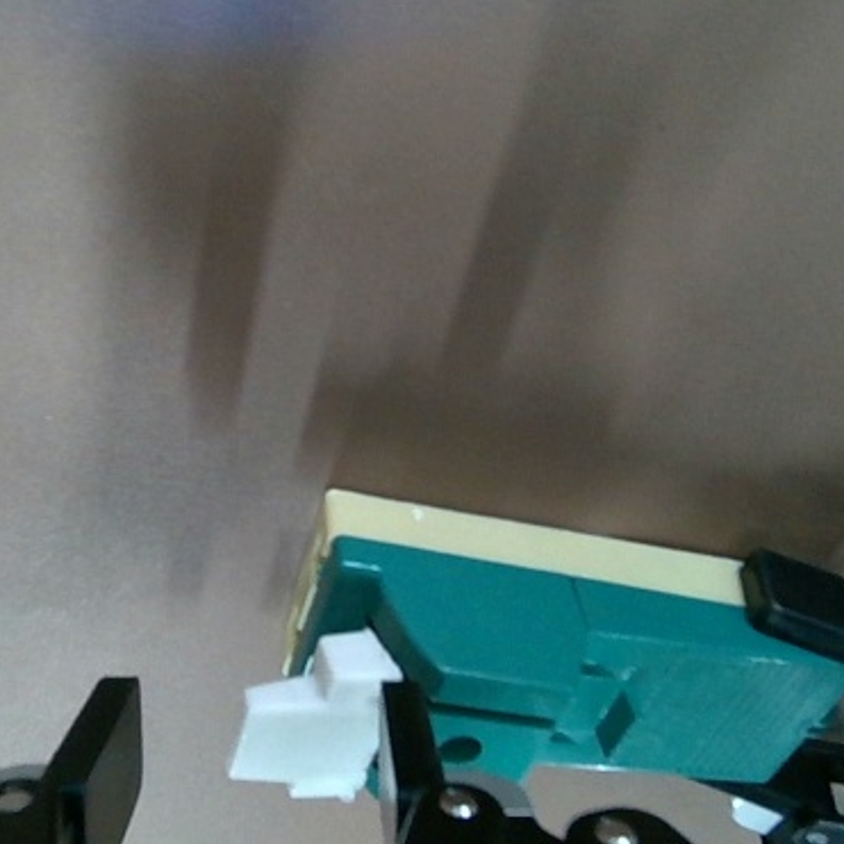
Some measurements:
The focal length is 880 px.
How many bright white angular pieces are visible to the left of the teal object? There is one such piece.
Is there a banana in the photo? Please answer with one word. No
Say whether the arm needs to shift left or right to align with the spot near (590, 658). right
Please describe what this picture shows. The picture shows a teal and cream-coloured object with a black part and a white piece near it, seen beside black gripper parts against a plain greyish-brown surface with blurred shadows.
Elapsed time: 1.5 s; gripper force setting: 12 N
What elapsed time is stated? The stated elapsed time is 1.5 s.
